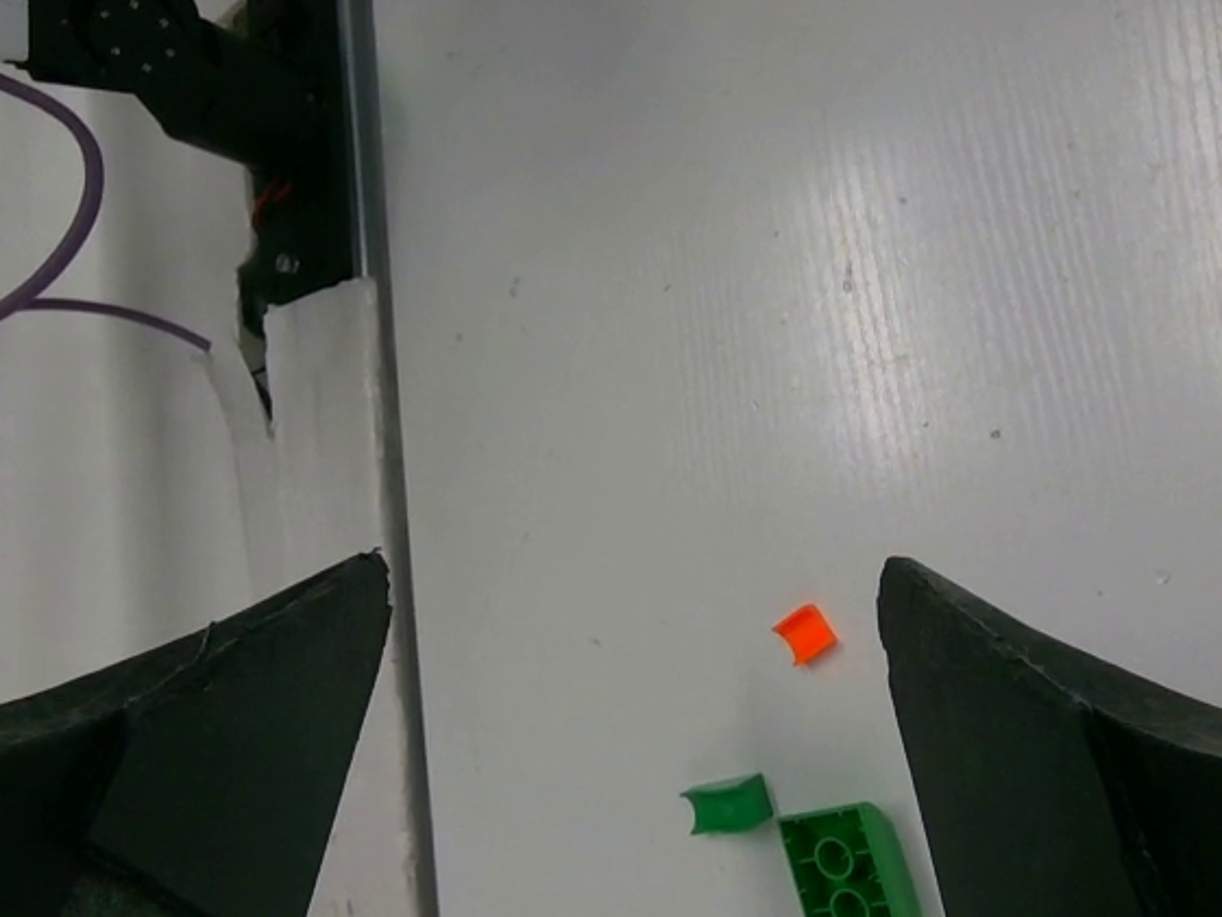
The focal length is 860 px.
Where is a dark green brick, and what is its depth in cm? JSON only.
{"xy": [850, 883], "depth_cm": 27.5}
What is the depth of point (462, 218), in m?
0.42
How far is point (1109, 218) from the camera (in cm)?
26.0
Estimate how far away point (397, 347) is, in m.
0.44
